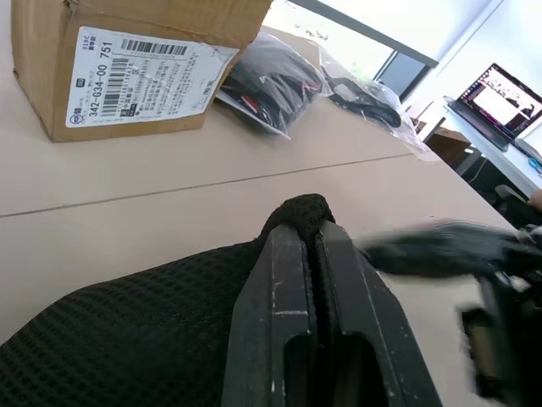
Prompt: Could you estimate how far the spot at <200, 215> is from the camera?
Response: 24.0 centimeters, roughly.

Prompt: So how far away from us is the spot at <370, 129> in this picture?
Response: The spot at <370, 129> sits about 54.8 centimeters away.

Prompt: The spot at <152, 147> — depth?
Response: Depth: 26.3 centimeters.

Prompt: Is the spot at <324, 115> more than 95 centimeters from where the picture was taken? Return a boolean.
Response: False

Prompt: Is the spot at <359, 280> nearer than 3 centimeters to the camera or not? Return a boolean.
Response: False

